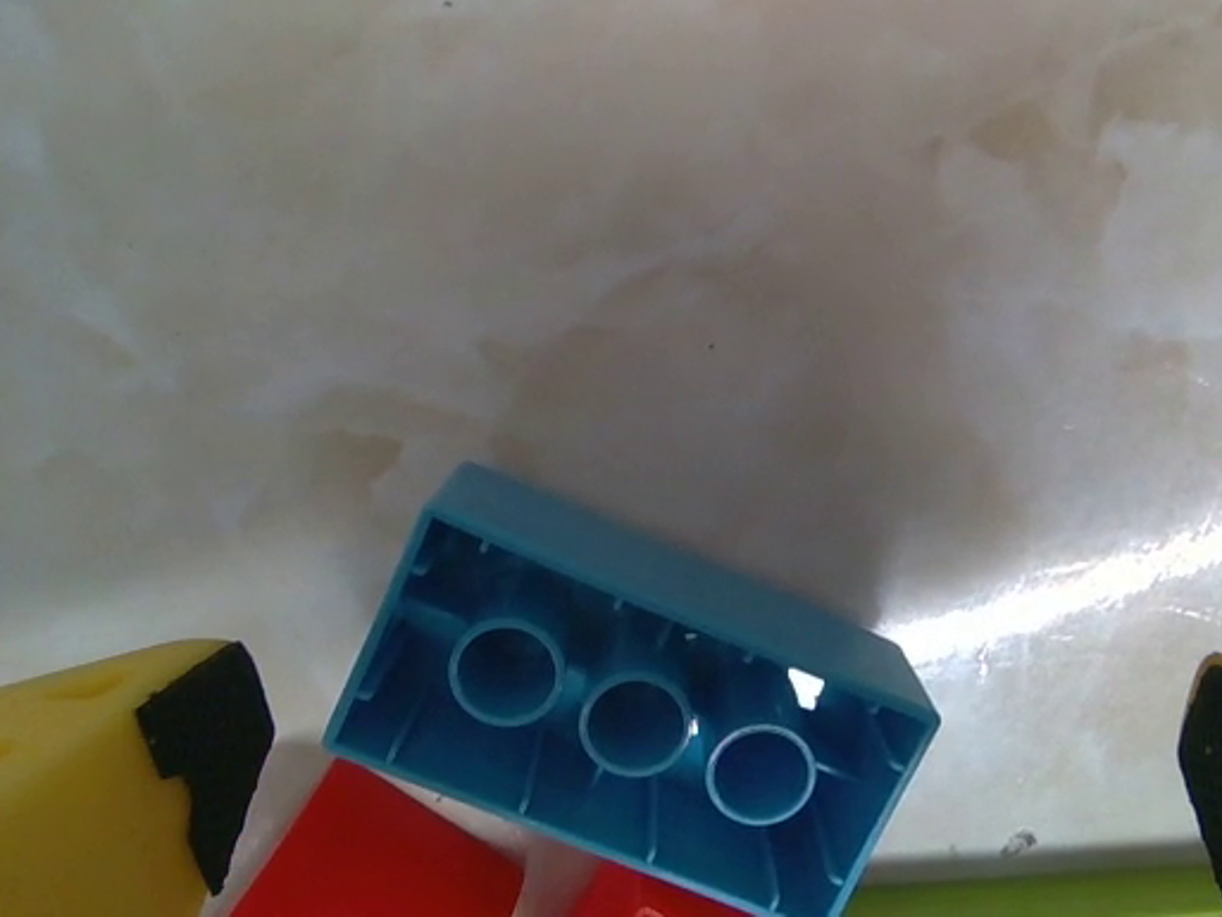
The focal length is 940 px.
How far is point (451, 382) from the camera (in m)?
0.123
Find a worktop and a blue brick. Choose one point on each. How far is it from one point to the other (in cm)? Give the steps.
Worktop: pixel (684, 132), depth: about 12.0 cm
Blue brick: pixel (637, 715), depth: about 11.2 cm
Offset across the image: about 7.2 cm
Depth offset = 12.0 - 11.2 = 0.8 cm
Total distance = sqrt(offset across the image^2 + depth offset^2) = sqrt(7.2^2 + 0.8^2) = 7.2 cm
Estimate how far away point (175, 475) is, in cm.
12.3
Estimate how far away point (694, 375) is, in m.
0.125
